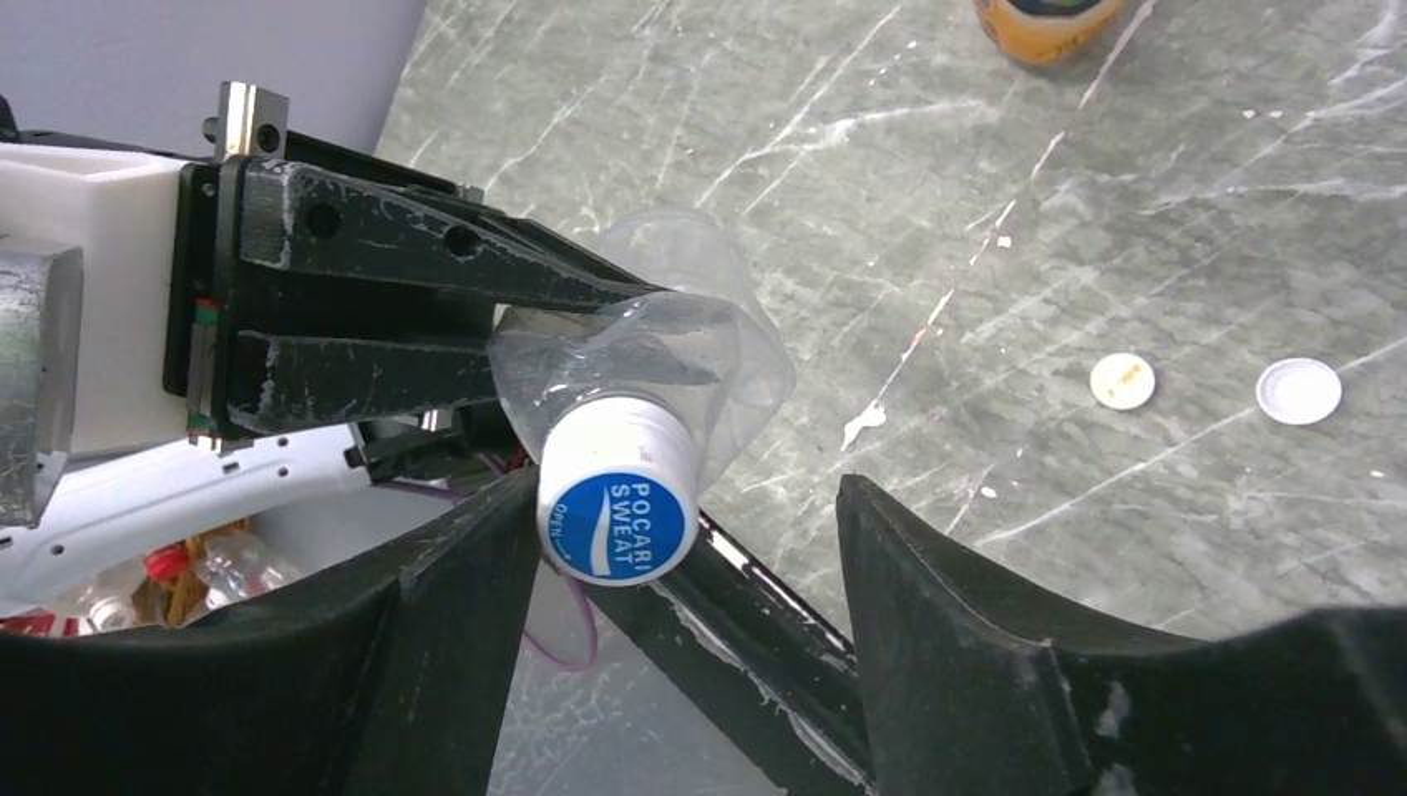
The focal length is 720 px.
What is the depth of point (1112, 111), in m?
0.371
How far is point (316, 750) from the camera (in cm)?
6.4
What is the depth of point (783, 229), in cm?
46.4
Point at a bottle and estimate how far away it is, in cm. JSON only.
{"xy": [642, 385], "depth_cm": 15.6}
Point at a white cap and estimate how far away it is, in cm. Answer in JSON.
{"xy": [618, 480], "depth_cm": 12.5}
